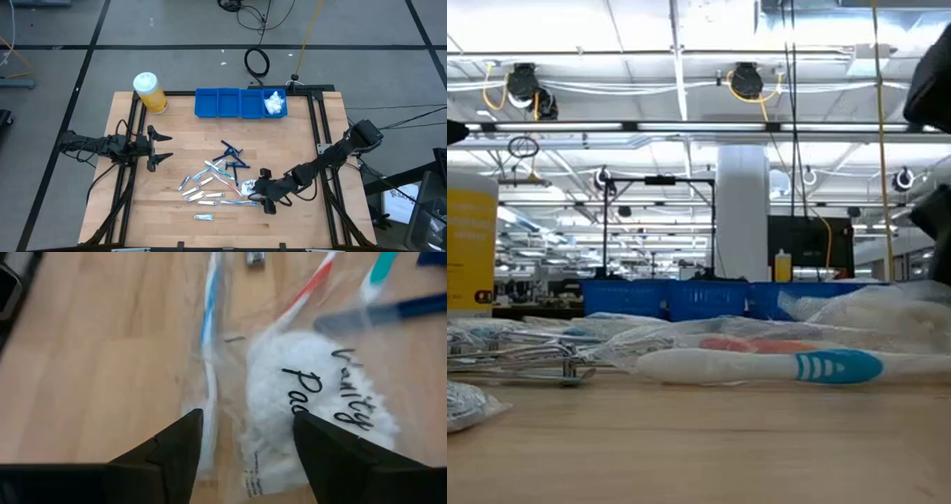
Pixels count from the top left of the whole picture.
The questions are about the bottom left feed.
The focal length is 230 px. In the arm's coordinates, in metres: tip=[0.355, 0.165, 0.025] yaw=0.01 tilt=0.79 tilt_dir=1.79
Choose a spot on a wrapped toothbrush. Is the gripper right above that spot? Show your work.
Wrapped toothbrush: pixel (208, 357)
Spot straight below the gripper: (246, 417)
Offset right in the image ≈ -0.027 m
Offset up in the image ≈ 0.048 m
Image right, in the arm's axes = (cos(yaw), sin(yaw)) = (cos(0.01), sin(0.01)) = (1.000, 0.010)
Image up, in the arm's axes = (-sin(yaw), cos(yaw)) = (-0.010, 1.000)
Move = offset right × image right + offset up × image up = -0.027 × (1.000, 0.010) + 0.048 × (-0.010, 1.000) = (-0.027, 0.048) m
Target = tip + move = (0.355, 0.165) + (-0.027, 0.048) = (0.328, 0.213) m
Distance to move = √((-0.027)² + 0.048²) = 0.055 m
Lined up (within 0.02 m)? 0.055 ≥ 0.02, so no
